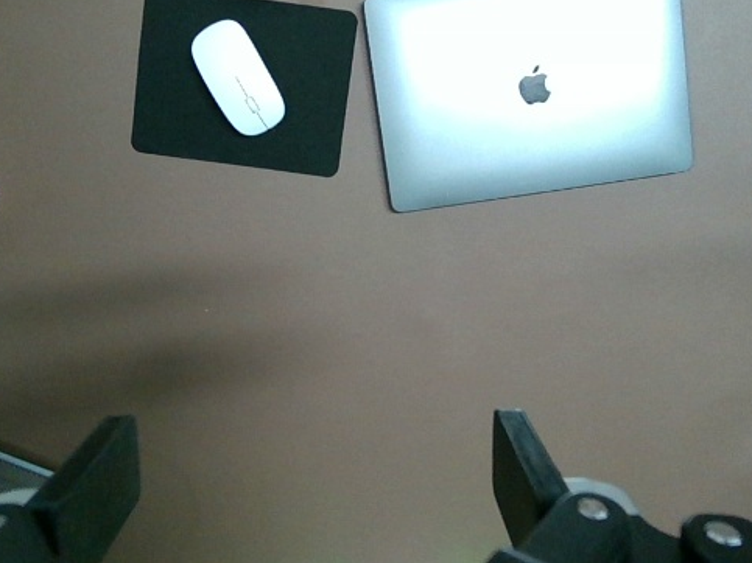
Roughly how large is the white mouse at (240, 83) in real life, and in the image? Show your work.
Real span: about 11.1 cm
Edge pixels: (208, 27), (267, 130)
Apparent span = sqrt((267 - 208)^2 + (130 - 27)^2) = 119 px
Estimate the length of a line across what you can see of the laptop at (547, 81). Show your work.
Real span: about 30.2 cm
Edge pixels: (376, 105), (683, 62)
Apparent span = sqrt((683 - 376)^2 + (105 - 62)^2) = 310 px
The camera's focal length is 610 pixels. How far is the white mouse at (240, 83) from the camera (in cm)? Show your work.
Distance from the camera = focal length * real span / apparent span = 610 * 11.1 / 119 = 56.9 cm
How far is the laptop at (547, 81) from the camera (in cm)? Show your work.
Distance from the camera = focal length * real span / apparent span = 610 * 30.2 / 310 = 59.4 cm
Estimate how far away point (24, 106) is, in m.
0.594
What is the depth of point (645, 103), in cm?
58.7
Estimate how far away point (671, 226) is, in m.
0.608
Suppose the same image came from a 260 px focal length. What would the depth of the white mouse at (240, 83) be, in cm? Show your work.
Distance from the camera = focal length * real span / apparent span = 260 * 11.1 / 119 = 24.3 cm
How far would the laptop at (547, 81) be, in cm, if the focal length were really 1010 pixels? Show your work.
Distance from the camera = focal length * real span / apparent span = 1010 * 30.2 / 310 = 98.4 cm
